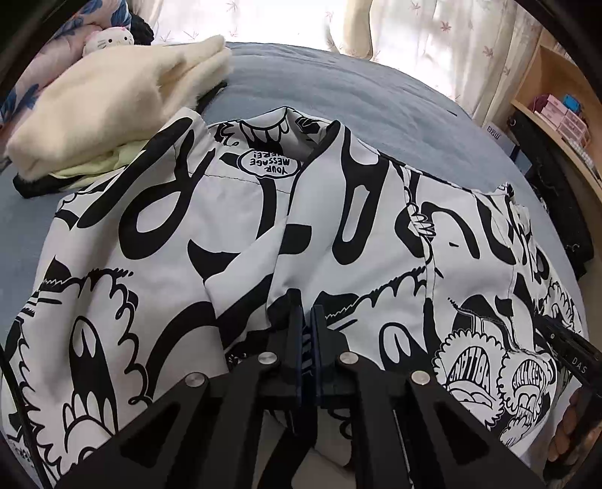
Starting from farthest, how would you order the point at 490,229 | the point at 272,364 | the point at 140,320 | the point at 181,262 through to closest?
the point at 490,229, the point at 181,262, the point at 140,320, the point at 272,364

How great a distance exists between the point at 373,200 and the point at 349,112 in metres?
0.22

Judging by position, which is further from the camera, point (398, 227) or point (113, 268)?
point (398, 227)

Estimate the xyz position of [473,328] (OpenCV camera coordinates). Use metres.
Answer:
(0.115, 0.049, 0.116)

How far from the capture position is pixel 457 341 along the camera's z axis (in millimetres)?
112

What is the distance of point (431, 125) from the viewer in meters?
0.37

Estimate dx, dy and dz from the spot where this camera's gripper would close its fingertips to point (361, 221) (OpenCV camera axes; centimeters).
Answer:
(3.9, -5.5, 1.0)

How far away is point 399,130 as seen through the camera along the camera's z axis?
29.5 cm

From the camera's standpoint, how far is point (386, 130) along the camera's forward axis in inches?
11.07

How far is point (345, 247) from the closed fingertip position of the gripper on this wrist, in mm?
47

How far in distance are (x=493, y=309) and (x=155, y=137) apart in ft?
0.88

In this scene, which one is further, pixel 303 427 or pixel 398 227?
pixel 398 227

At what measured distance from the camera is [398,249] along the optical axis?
0.442 feet

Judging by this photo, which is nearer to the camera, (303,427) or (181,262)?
(303,427)

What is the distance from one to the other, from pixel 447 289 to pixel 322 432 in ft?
0.36

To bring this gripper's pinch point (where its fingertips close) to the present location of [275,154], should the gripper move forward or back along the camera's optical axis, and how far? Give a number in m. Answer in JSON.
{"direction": "forward", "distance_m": 0.050}

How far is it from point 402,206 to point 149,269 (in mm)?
169

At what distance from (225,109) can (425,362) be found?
32.3 cm

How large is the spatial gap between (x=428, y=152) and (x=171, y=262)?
0.34m

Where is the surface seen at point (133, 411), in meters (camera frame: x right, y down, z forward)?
(-0.078, 0.074, 0.068)

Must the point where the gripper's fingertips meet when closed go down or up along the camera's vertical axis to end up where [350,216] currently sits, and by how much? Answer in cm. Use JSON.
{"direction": "up", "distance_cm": 5.8}

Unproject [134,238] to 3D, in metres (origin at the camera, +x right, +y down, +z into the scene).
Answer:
(-0.097, -0.010, 0.111)

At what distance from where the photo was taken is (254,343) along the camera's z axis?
0.329 ft

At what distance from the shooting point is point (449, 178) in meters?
0.25

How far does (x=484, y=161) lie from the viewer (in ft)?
1.18

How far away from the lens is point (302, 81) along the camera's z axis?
33.5 centimetres

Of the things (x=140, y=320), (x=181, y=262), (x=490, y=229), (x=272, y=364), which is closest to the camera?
(x=272, y=364)
